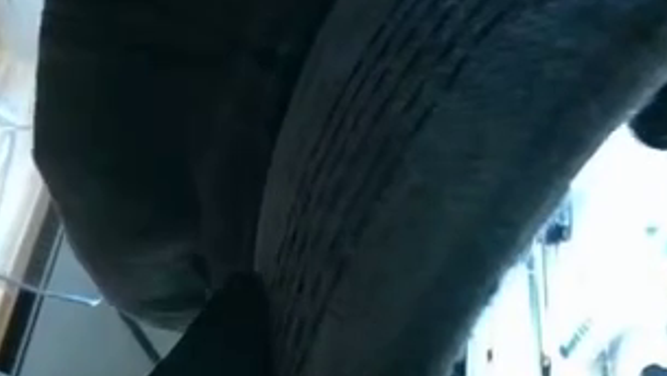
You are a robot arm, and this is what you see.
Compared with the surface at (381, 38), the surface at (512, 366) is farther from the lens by 3463 mm.
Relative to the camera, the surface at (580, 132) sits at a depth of 71 mm.
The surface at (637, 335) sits 3445 mm from the camera.
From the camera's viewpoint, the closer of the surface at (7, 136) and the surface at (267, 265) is the surface at (267, 265).
